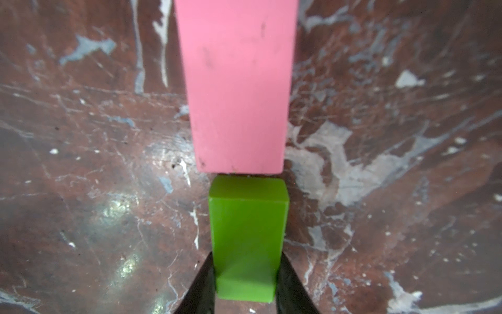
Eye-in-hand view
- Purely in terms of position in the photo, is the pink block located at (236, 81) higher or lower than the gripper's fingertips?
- Higher
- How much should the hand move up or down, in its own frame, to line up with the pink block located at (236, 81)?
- 8.4 cm up
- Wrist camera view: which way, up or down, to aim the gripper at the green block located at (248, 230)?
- Up
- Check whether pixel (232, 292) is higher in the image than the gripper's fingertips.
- No
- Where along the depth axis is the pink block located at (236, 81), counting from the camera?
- 4.7 cm
